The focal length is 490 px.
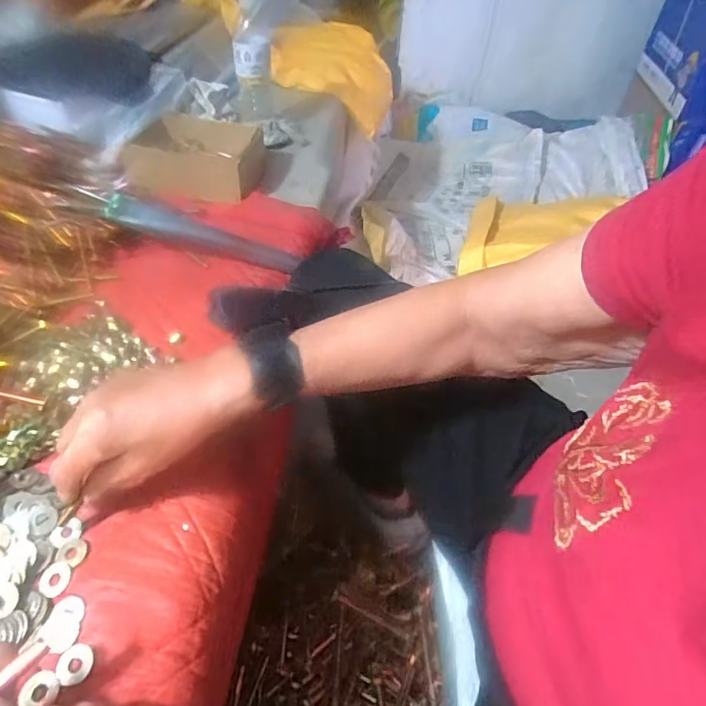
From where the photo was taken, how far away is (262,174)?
0.727 metres

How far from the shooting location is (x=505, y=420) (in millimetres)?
488

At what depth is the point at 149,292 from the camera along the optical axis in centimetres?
55.3

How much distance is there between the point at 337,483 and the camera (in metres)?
0.794

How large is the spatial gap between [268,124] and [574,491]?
2.636ft

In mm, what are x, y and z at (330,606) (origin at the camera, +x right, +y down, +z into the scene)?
(-30, 319, 655)

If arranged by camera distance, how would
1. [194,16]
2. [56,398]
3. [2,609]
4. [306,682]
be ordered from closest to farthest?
[2,609]
[56,398]
[306,682]
[194,16]

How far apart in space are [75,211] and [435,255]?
38.51 inches

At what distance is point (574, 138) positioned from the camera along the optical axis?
5.012ft

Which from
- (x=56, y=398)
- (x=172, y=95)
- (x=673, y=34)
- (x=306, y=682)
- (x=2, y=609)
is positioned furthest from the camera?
(x=673, y=34)

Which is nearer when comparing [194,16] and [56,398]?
[56,398]

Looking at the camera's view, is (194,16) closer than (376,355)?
No

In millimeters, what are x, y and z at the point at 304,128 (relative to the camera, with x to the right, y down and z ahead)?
(-92, -427, 903)

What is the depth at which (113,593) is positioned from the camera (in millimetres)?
343

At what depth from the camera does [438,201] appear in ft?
5.149

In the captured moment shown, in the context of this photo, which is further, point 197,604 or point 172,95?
point 172,95

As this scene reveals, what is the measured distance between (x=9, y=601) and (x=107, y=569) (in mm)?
61

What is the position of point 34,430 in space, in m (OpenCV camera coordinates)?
(-0.273, 0.065, 0.416)

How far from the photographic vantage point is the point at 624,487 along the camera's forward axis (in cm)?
25.3

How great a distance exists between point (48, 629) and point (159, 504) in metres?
0.100

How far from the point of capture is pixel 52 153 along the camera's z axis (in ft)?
2.202

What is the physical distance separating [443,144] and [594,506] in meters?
1.648

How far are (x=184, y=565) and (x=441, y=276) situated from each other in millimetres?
1049
